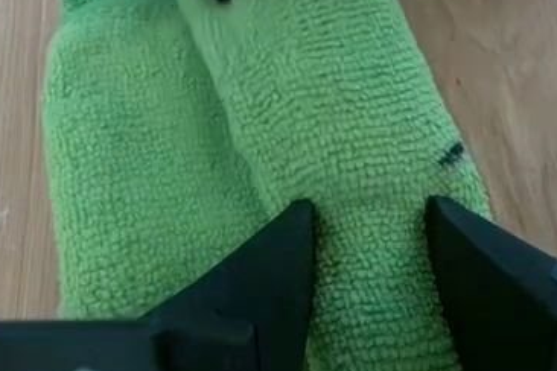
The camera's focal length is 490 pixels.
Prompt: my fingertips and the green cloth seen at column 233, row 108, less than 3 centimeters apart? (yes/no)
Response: no

